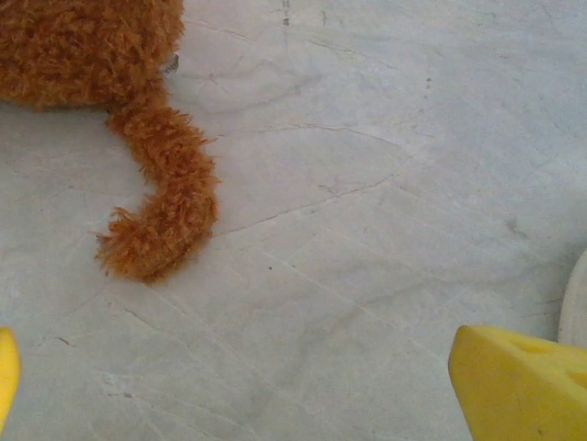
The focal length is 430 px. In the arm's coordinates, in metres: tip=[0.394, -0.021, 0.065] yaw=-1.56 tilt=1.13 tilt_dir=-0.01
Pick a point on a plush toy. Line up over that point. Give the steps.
Plush toy: pixel (41, 17)
Spot straight below the gripper: (227, 403)
Gap right in the image: about -0.064 m
Gap up in the image: about 0.104 m
Image right, in the arm's axes = (cos(yaw), sin(yaw)) = (cos(-1.56), sin(-1.56)) = (0.011, -1.000)
Image up, in the arm's axes = (-sin(yaw), cos(yaw)) = (1.000, 0.011)
Move = gap right * image right + gap up * image up = -0.064 * (0.011, -1.000) + 0.104 * (1.000, 0.011) = (0.103, 0.065) m
New position = tip + move = (0.394, -0.021) + (0.103, 0.065) = (0.497, 0.044) m
Length of the move = sqrt(0.103^2 + 0.065^2) = 0.122 m
Already lined up (within 0.02 m)? 0.122 >= 0.02, so no
